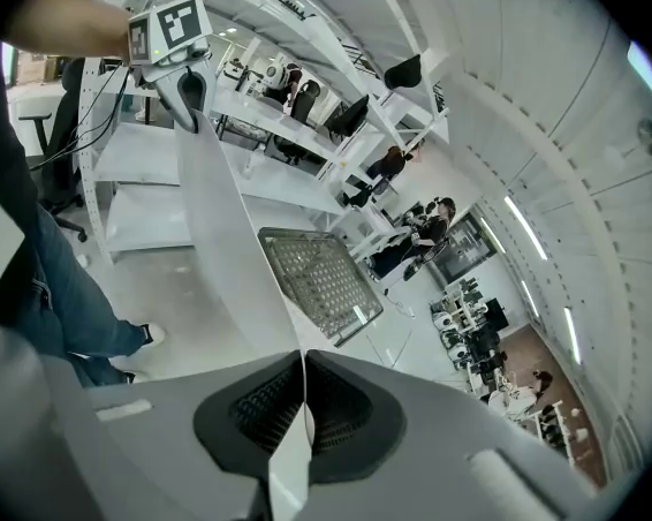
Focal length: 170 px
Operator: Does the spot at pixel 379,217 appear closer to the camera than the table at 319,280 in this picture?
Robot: No
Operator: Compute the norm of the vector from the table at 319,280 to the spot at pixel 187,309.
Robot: About 35 inches
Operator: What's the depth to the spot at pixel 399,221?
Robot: About 176 inches
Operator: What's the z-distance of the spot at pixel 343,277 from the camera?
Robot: About 39 inches
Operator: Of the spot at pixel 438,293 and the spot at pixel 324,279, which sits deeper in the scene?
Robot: The spot at pixel 438,293
